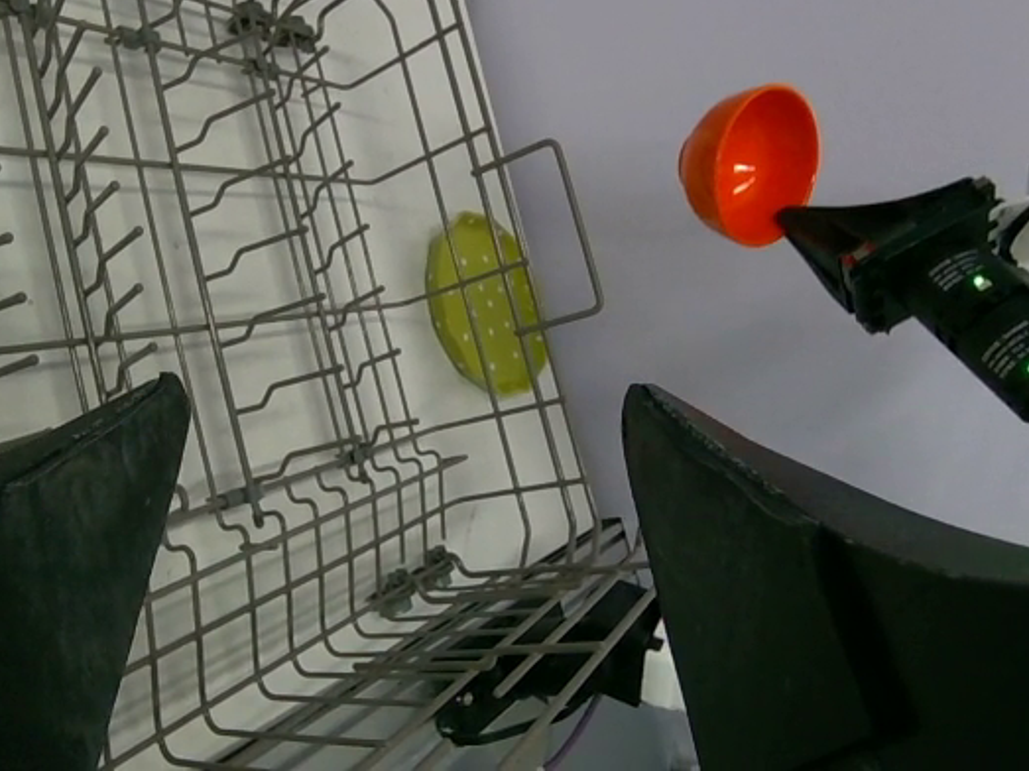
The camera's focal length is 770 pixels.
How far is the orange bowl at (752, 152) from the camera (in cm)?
50.5
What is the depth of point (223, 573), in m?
0.467
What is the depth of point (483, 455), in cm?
74.7
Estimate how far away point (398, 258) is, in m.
0.721
